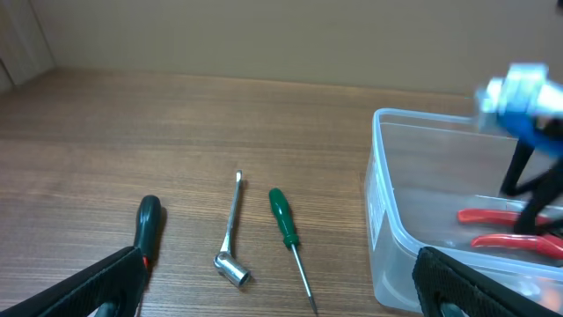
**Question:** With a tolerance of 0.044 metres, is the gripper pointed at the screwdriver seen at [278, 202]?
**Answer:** No.

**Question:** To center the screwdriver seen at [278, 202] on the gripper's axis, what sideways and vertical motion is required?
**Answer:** Move the gripper 0.4 centimetres left and 10.7 centimetres down.

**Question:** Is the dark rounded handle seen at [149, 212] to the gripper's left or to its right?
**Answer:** Pretty sure it's left.

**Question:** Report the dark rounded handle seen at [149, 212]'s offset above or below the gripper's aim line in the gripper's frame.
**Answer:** The gripper should go 9.9 centimetres down.

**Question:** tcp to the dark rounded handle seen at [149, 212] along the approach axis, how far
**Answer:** 15.8 centimetres ahead.

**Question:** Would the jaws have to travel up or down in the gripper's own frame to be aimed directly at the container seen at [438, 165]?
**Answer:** In the gripper's frame, the vertical direction toward the container seen at [438, 165] is down.

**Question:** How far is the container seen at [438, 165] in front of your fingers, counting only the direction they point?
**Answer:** 22.3 centimetres more.

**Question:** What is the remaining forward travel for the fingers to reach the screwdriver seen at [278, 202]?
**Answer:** About 18.8 centimetres.

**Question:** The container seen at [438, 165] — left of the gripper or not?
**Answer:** No.

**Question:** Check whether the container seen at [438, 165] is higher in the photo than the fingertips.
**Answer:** Yes.

